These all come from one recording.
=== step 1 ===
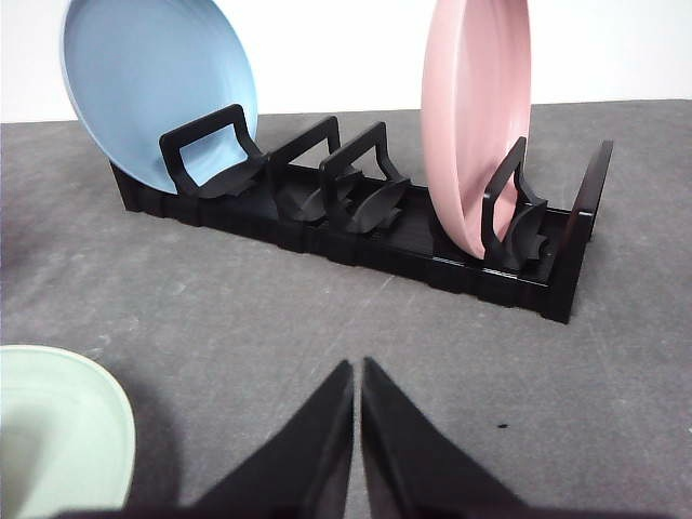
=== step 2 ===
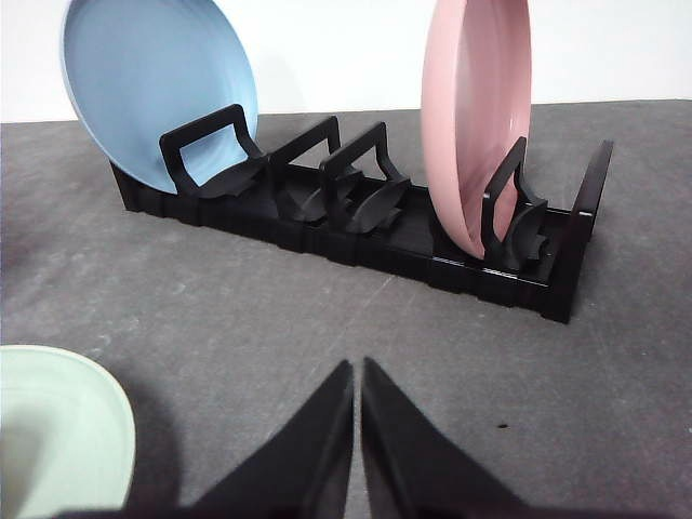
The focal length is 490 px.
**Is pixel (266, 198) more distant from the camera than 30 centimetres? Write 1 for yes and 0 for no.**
1

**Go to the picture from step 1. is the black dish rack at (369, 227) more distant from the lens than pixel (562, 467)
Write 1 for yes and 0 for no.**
1

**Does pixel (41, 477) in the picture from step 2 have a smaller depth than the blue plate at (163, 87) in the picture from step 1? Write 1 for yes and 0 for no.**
1

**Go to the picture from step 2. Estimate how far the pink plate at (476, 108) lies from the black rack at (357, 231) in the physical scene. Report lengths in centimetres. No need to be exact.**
13 centimetres

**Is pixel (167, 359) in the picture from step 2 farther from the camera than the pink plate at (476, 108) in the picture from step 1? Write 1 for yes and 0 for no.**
0

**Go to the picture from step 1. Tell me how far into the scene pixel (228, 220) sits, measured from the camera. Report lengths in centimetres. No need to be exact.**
42 centimetres

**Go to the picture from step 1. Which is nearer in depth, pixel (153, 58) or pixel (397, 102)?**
Pixel (153, 58)

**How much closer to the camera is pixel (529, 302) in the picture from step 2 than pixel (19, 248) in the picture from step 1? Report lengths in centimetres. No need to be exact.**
10 centimetres

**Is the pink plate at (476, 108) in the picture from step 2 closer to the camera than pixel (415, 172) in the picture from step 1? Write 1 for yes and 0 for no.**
1

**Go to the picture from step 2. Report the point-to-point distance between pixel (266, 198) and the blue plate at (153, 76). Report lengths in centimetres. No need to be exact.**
15 centimetres

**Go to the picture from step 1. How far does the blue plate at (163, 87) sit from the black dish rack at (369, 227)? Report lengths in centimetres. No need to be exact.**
24 centimetres

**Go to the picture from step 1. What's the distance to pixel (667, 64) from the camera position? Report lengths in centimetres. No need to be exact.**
65 centimetres

